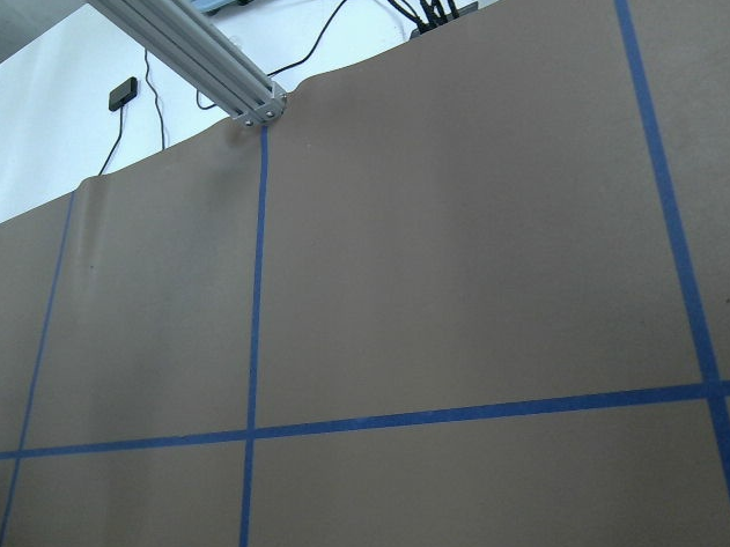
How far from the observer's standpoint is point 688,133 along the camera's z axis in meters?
0.407

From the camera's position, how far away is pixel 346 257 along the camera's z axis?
1.763 ft

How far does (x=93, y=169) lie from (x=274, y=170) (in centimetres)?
62.9

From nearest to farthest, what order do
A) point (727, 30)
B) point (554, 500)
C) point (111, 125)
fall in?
point (554, 500)
point (727, 30)
point (111, 125)

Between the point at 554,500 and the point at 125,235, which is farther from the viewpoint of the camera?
the point at 125,235

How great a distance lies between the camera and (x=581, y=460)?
14.78 inches

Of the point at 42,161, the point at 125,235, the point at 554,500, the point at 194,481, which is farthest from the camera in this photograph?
the point at 42,161

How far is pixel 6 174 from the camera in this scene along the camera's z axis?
1.282 meters

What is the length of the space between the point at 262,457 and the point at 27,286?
56.2cm

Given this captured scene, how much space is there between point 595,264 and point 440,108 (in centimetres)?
22.6

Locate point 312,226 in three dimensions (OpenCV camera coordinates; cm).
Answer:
(-5.6, -5.1, 57.3)

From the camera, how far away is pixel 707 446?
0.341 metres

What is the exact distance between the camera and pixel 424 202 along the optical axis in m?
0.511

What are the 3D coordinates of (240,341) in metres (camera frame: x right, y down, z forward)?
(-0.134, 0.073, 0.574)

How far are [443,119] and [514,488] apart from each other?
0.342 meters

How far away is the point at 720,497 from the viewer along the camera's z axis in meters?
0.330

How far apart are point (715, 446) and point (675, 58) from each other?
0.301m

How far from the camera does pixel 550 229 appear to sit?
1.443ft

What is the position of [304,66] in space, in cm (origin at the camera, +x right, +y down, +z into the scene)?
(-9.3, -32.1, 82.8)

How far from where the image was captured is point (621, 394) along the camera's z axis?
376 mm

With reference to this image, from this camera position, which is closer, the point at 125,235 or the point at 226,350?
the point at 226,350

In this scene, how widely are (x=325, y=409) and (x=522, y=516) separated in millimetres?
192

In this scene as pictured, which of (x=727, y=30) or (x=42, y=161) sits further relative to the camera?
(x=42, y=161)
